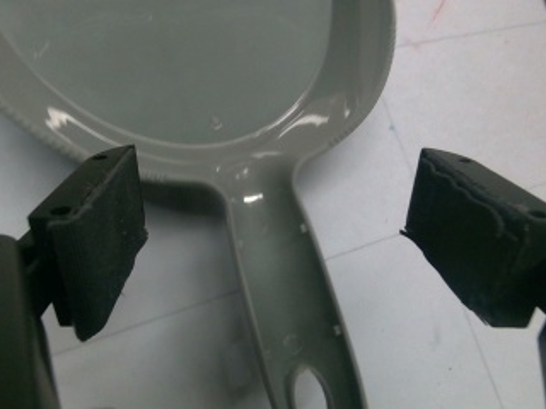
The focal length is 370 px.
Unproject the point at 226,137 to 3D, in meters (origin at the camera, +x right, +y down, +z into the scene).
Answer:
(-0.021, -0.029, 0.161)

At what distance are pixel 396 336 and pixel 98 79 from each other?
16.7cm

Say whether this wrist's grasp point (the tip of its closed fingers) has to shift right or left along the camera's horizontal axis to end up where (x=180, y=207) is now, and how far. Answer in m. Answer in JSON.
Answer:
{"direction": "left", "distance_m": 0.037}

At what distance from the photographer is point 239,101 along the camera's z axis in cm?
16.6

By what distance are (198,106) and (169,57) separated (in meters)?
0.026

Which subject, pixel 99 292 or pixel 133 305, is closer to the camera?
pixel 99 292

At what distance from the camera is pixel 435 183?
9.6 cm

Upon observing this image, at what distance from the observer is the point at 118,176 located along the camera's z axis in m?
0.089

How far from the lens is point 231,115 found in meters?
0.164

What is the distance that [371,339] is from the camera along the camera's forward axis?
6.19 inches

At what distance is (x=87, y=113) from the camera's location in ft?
0.483

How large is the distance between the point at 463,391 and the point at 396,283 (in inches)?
2.13

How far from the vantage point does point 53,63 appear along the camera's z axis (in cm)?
14.6

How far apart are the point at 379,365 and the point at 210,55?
0.154 metres

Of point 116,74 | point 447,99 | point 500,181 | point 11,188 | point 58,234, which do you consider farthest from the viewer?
point 447,99

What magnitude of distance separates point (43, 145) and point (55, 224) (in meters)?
0.089

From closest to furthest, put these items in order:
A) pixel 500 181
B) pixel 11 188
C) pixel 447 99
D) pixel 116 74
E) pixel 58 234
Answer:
pixel 58 234
pixel 500 181
pixel 11 188
pixel 116 74
pixel 447 99

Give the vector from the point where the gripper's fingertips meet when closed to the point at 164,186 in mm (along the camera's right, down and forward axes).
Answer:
(-43, -3, 40)

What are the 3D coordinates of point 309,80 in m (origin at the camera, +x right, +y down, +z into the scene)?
(0.017, -0.059, 0.178)

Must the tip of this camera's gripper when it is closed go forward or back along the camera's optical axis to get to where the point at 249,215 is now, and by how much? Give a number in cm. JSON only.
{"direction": "forward", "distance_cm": 2.5}

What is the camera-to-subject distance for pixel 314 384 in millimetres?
147

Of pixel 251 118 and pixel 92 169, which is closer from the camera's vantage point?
pixel 92 169

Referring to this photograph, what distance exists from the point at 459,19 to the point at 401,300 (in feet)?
0.533

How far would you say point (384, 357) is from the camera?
0.516ft

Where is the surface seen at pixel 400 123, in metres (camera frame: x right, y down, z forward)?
(0.063, -0.040, 0.188)

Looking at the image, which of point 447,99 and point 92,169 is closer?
point 92,169

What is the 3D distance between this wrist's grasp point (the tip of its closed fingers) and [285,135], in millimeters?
64
